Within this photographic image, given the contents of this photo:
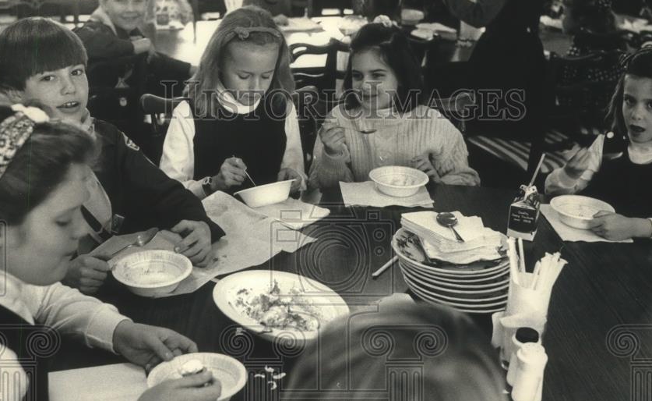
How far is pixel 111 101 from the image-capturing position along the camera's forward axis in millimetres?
2675

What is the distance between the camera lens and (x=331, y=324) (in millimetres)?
1408

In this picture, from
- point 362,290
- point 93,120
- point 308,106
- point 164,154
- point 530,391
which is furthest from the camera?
point 308,106

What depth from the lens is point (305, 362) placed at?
1.30 metres

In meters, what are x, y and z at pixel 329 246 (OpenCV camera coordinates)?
(0.01, 0.11, 1.72)

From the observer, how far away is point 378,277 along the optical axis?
5.18 ft

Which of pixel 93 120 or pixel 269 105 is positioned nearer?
pixel 93 120

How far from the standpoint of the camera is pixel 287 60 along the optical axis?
2301mm

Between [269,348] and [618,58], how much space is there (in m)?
2.49

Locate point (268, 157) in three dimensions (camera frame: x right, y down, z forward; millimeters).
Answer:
(-206, -152, 2460)

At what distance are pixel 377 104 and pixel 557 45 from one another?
212cm

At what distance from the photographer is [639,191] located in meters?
2.22

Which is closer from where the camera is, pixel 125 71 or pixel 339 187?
pixel 339 187

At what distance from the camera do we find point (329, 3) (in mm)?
4608

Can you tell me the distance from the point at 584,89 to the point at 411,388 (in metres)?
2.12

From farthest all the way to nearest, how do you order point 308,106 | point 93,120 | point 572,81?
point 572,81 → point 308,106 → point 93,120

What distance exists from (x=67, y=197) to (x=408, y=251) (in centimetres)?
72

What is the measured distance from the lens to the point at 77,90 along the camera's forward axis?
1.80 meters

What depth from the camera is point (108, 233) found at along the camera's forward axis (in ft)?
5.97

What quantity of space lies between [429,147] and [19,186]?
1.58m

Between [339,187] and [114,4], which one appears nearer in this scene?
[339,187]

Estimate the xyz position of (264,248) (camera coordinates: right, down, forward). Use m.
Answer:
(-0.15, 0.12, 1.68)

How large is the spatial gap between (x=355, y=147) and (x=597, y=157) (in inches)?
32.2
